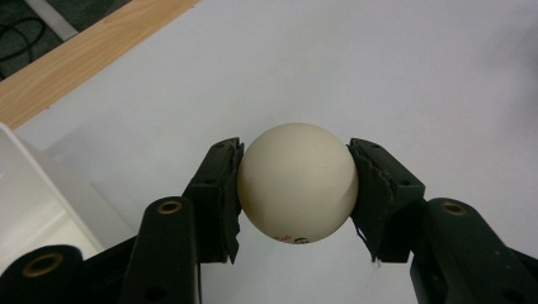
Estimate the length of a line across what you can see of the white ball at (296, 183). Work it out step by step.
Physical size ~ 3.7 cm
Opposite edges: (237, 183), (357, 183)
Apparent size = 357 - 237 = 120 px
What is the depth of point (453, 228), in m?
0.061
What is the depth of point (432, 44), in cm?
31.4
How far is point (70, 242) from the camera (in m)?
0.223
